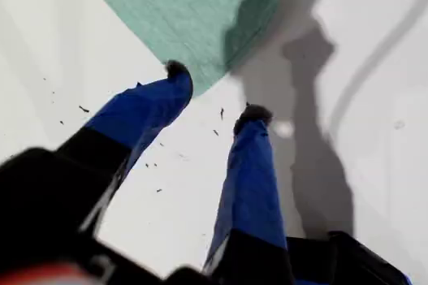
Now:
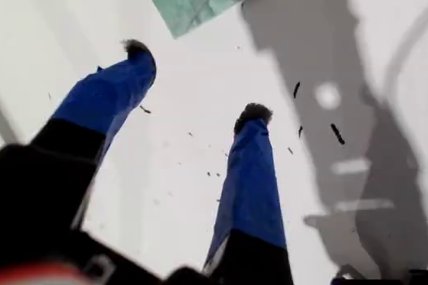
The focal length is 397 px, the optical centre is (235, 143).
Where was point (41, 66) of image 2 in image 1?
out of view
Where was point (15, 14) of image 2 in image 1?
out of view
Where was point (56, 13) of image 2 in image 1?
out of view
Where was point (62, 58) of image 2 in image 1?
out of view
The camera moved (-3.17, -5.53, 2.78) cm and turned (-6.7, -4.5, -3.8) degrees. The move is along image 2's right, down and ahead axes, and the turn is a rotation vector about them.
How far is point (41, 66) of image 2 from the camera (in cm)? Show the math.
Match in image 1: out of view, so can't triangulate
Depth by eye ~ 30.4 cm
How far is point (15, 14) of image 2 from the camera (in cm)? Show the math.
Match in image 1: out of view, so can't triangulate
Depth by eye ~ 29.1 cm
